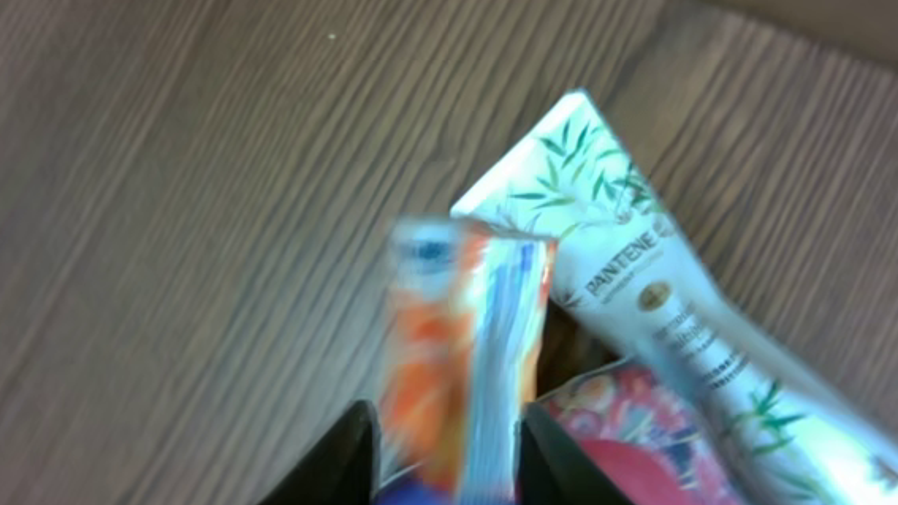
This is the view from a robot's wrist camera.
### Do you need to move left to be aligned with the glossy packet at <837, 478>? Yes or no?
No

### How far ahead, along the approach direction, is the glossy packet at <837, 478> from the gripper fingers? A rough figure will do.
Roughly 4 centimeters

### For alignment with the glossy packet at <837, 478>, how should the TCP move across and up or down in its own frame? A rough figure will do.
12 centimeters right, 6 centimeters down

